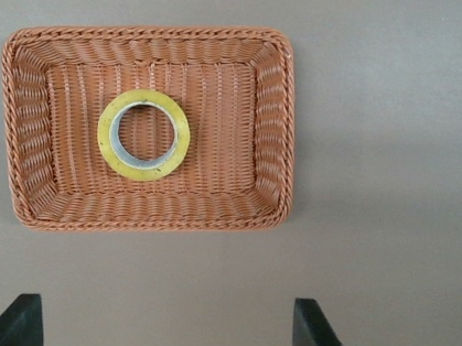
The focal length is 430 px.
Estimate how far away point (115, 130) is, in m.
0.540
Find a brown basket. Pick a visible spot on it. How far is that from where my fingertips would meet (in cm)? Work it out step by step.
Where the fingertips would meet: at (168, 321), depth ≈ 16.4 cm
Brown basket: at (227, 75), depth ≈ 56.1 cm
Ahead = object depth − fingertip depth = 56.1 − 16.4 = 39.7 cm
Right of the fingertips ≈ 5.3 cm
Down from the fingertips ≈ -17.4 cm
Distance = √(ahead² + right² + down²) = √(39.7² + 5.3² + (-17.4)²) = 43.7 cm
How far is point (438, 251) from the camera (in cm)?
61.2
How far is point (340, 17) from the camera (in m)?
0.562
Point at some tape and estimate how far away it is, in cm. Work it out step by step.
Pixel: (137, 169)
Edges: (97, 134), (189, 134)
Size in pixels = 189 − 97 = 92 px
Actual size ≈ 11.1 cm
Depth = focal length × actual size / size in pixels = 430 × 11.1 / 92 = 51.9 cm
